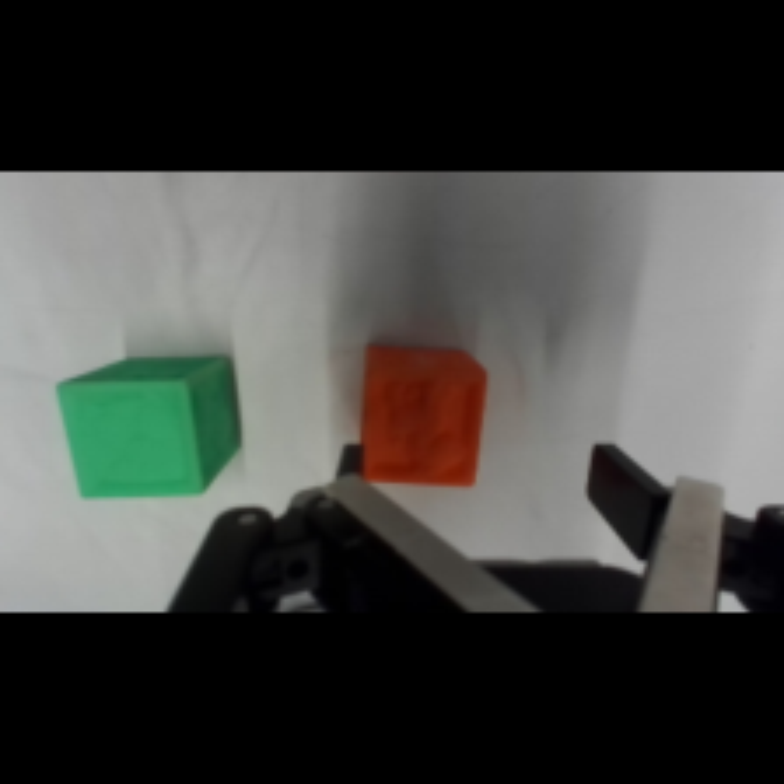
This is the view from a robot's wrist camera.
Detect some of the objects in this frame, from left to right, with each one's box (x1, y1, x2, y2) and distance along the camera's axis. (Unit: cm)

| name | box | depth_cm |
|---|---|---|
| green cube | [60, 357, 242, 497] | 18.1 |
| red cube | [364, 346, 486, 486] | 17.7 |

